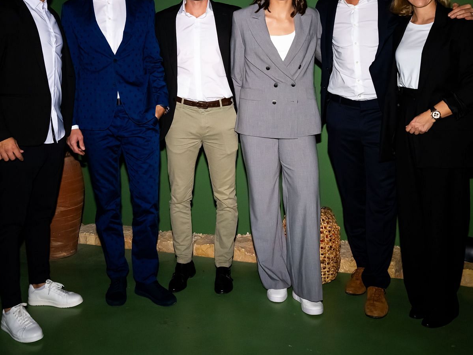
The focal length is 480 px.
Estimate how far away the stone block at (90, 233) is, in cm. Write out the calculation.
Endpoints: (78, 243), (100, 243)
Real span ≈ 19.7 cm
Span in the image = 100 − 78 = 22 px
Distance from the camera = focal length × real span ÷ span in the image = 480 × 19.7 ÷ 22 = 429.8 cm
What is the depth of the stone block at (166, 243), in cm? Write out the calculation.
Endpoints: (166, 231), (166, 252)
Real span ≈ 18.2 cm
Span in the image = 252 − 231 = 21 px
Distance from the camera = focal length × real span ÷ span in the image = 480 × 18.2 ÷ 21 = 416.0 cm
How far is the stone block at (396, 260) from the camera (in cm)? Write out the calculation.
Endpoints: (395, 246), (397, 278)
Real span ≈ 23.5 cm
Span in the image = √((397 − 395)² + (278 − 246)²) = 32 px
Distance from the camera = focal length × real span ÷ span in the image = 480 × 23.5 ÷ 32 = 352.5 cm
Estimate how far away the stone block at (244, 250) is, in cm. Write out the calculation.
Endpoints: (246, 233), (246, 262)
Real span ≈ 22.9 cm
Span in the image = 262 − 233 = 29 px
Distance from the camera = focal length × real span ÷ span in the image = 480 × 22.9 ÷ 29 = 379.0 cm
